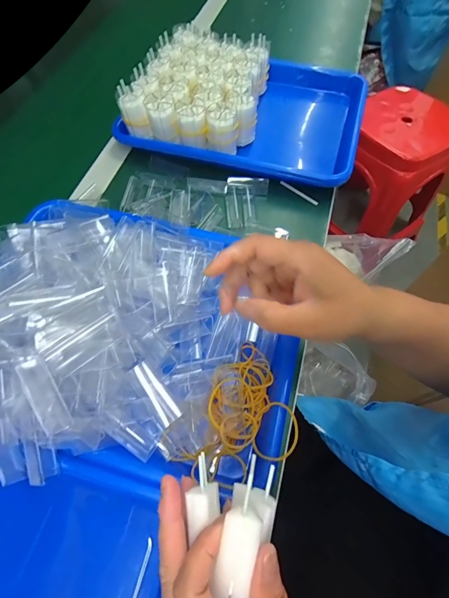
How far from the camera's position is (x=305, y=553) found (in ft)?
0.82

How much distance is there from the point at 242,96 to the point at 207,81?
58mm

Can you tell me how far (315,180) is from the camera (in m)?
0.41

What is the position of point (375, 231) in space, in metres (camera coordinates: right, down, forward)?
(0.502, -0.225, 1.073)

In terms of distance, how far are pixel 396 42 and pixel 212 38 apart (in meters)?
1.28

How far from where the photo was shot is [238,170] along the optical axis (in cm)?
42.4

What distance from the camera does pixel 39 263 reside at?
0.29 meters

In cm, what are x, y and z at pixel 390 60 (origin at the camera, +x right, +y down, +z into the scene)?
(70.2, -100.9, 135.9)

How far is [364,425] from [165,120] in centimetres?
44.8

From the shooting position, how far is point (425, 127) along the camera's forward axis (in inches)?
35.35

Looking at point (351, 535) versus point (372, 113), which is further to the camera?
point (372, 113)

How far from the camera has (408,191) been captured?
909 mm

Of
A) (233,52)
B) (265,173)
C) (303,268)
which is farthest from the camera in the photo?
(233,52)

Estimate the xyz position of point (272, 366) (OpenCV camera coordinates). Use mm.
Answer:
(47, 65, 312)

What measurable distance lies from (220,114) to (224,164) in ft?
0.19

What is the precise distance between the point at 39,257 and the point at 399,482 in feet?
1.15

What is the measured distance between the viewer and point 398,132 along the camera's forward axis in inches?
35.93

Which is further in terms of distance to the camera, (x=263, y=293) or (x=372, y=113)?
(x=372, y=113)

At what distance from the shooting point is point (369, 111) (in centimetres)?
99.3

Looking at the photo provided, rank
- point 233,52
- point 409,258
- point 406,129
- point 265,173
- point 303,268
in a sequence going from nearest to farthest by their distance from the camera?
point 303,268 < point 265,173 < point 233,52 < point 406,129 < point 409,258

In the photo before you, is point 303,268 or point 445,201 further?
point 445,201

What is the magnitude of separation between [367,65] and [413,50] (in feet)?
0.64

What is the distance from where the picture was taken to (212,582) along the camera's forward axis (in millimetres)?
170
